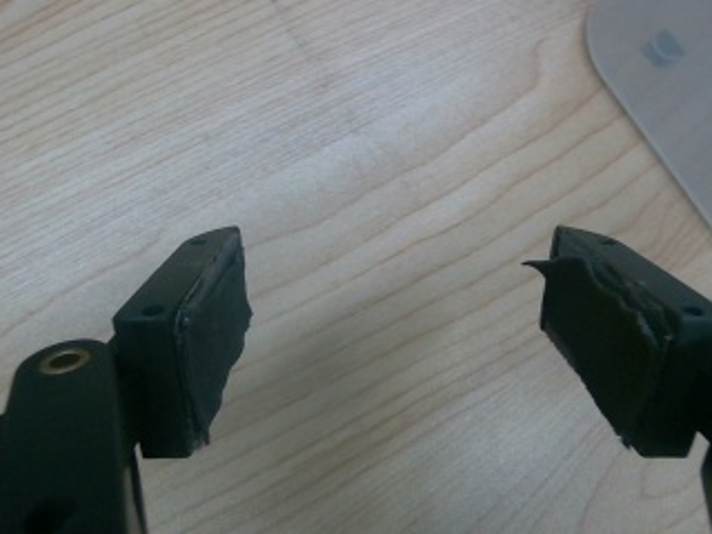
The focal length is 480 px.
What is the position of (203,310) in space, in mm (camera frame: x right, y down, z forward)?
(-25, 7, 80)

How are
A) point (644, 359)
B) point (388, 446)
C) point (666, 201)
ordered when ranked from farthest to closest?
point (666, 201) → point (388, 446) → point (644, 359)

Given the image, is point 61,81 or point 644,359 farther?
point 61,81

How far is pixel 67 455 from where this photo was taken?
0.177 feet

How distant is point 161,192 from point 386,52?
0.269 ft

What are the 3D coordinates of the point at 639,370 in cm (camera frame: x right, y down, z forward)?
(4.4, 1.6, 7.4)

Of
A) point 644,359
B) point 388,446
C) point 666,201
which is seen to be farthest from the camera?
point 666,201

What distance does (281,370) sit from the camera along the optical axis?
0.132 metres

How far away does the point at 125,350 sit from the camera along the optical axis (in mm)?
72

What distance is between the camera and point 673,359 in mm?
70

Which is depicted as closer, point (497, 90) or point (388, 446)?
point (388, 446)

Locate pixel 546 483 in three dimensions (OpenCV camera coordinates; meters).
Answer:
(0.052, 0.059, 0.131)

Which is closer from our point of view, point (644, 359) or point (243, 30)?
point (644, 359)

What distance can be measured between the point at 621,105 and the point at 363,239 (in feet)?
0.318

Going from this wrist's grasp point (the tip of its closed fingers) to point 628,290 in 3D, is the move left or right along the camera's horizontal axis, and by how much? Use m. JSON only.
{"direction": "right", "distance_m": 0.039}

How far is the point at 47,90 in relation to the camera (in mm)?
143

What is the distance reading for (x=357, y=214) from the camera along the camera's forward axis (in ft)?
0.467

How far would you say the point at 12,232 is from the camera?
0.134 meters

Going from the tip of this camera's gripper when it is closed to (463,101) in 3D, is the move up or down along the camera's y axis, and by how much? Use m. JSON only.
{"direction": "up", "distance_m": 0.048}

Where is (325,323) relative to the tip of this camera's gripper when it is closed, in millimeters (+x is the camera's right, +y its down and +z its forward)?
(-14, 20, 27)

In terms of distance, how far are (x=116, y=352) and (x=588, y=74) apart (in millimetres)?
160

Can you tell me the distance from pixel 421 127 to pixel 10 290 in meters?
0.126

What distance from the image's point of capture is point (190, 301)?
7.6 cm

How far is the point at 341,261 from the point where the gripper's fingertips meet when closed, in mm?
33

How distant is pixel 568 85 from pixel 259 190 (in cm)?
10.5

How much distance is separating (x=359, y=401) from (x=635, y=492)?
8.1cm

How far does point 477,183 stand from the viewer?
0.147 meters
